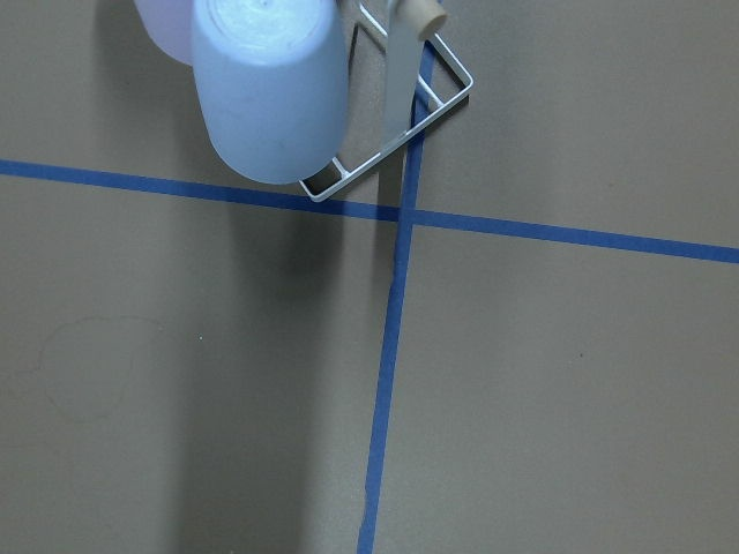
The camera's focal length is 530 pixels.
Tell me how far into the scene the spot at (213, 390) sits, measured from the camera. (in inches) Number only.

14.0

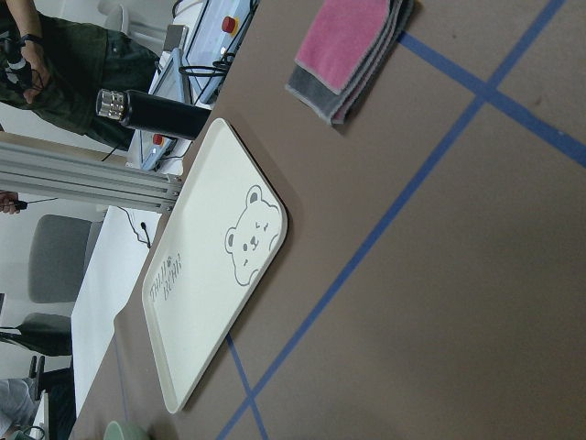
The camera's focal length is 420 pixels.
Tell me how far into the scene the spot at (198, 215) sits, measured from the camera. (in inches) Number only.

25.4

